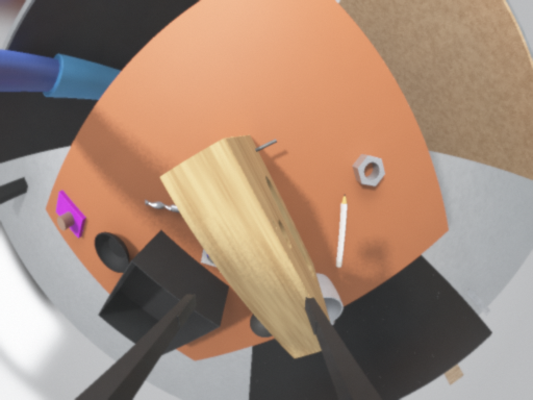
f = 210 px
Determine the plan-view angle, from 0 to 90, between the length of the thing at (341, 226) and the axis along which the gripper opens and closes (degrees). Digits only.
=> 85
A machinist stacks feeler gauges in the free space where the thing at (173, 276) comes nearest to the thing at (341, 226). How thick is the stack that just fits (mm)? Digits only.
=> 185
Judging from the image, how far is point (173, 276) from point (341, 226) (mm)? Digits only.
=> 253
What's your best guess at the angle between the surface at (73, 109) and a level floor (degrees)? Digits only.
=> 90
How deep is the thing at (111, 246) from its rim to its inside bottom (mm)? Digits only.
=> 25
